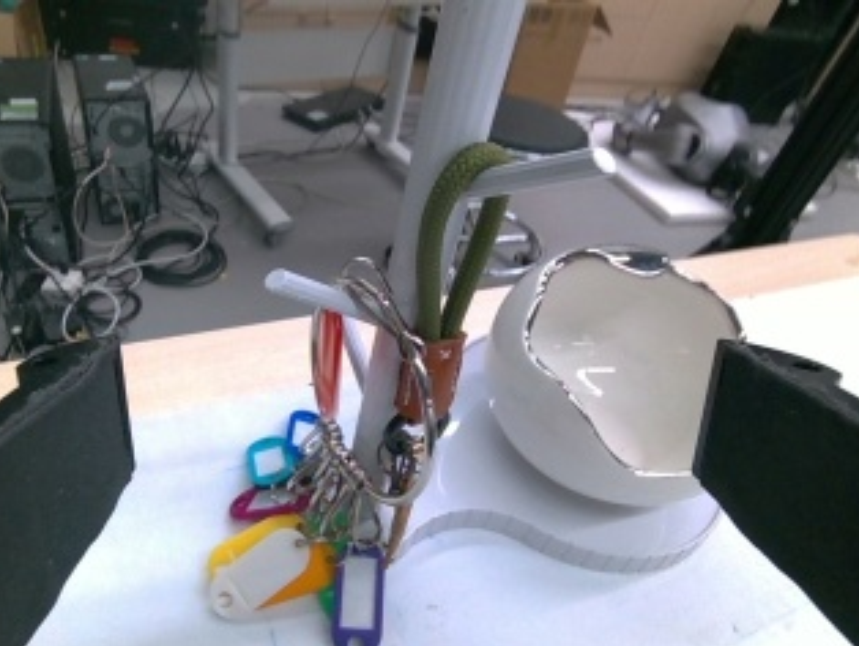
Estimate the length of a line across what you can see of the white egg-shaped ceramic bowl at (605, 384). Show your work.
Real span: about 12.0 cm
Edge pixels: (576, 492), (636, 253)
Span in pixels = sqrt((636 - 576)^2 + (492 - 253)^2) = 246 px
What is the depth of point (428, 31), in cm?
236.2
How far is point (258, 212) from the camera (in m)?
1.597
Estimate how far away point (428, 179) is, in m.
0.170
